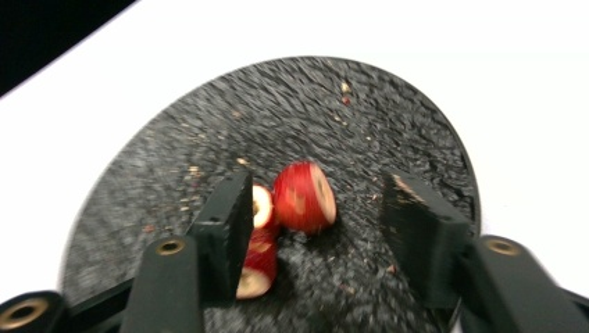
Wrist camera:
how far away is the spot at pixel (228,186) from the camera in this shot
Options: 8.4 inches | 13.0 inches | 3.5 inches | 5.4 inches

3.5 inches

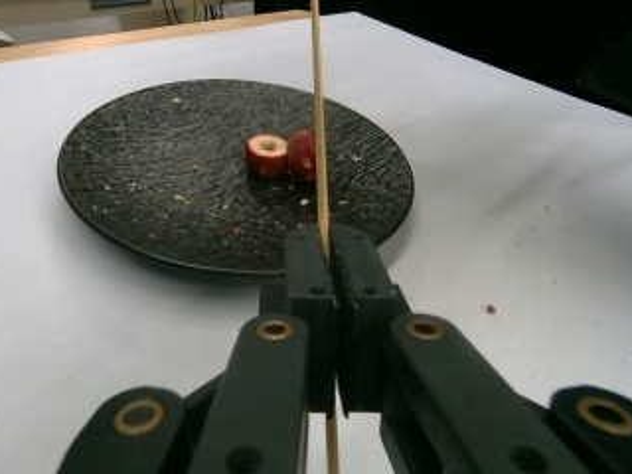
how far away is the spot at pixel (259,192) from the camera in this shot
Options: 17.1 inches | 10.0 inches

10.0 inches

